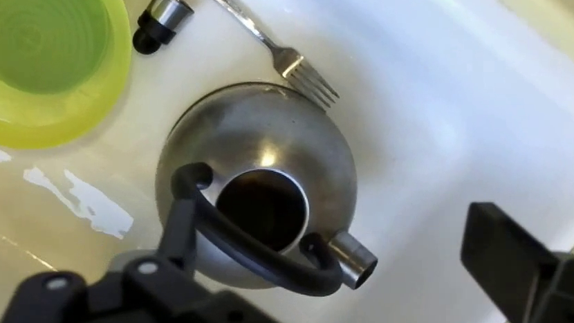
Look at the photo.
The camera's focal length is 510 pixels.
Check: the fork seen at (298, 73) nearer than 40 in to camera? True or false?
True
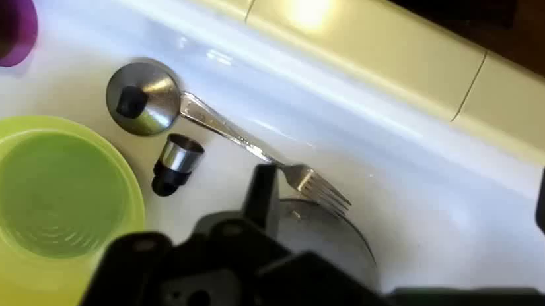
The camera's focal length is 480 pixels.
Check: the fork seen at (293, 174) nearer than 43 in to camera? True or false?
True
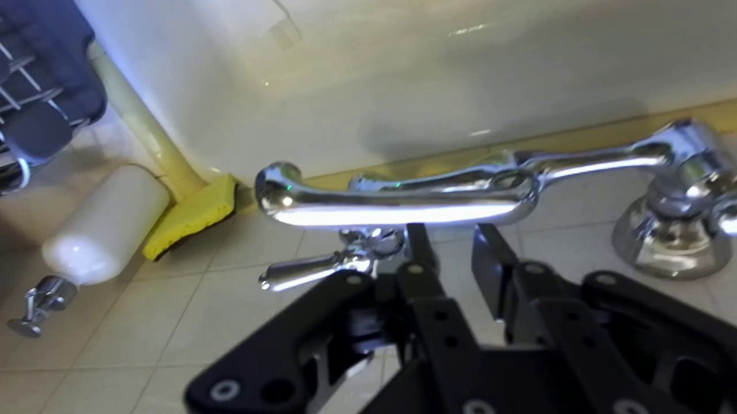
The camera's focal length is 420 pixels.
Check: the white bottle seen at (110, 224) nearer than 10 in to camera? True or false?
False
